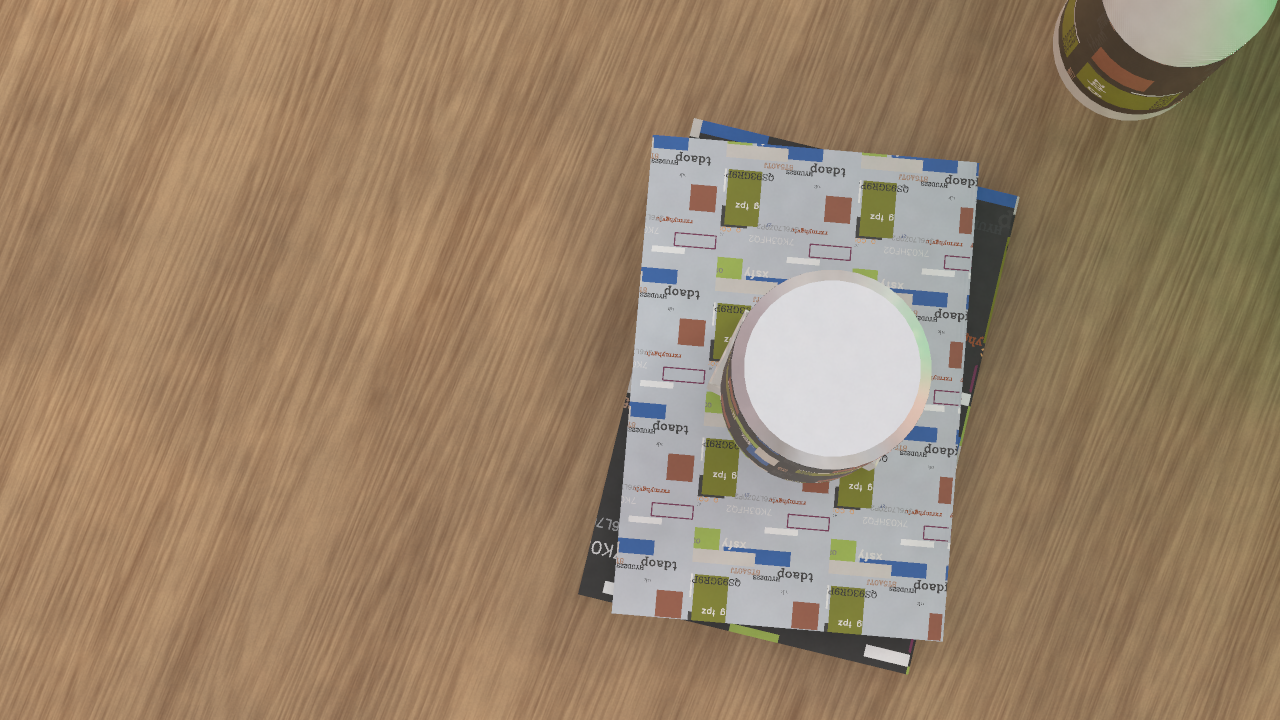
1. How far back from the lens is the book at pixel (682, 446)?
Estimated at 107.1 cm.
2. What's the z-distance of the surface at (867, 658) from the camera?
Approximately 107.3 cm.
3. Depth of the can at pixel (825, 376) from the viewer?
It's roughly 92.0 cm from the lens.
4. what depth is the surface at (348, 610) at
The surface at (348, 610) sits about 109.8 cm away.
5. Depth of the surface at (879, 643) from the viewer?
That's 107.4 cm.
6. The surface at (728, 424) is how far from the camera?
101.9 cm.
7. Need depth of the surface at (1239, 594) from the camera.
It's 110.0 cm away.
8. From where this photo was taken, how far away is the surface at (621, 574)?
Maybe 106.7 cm.
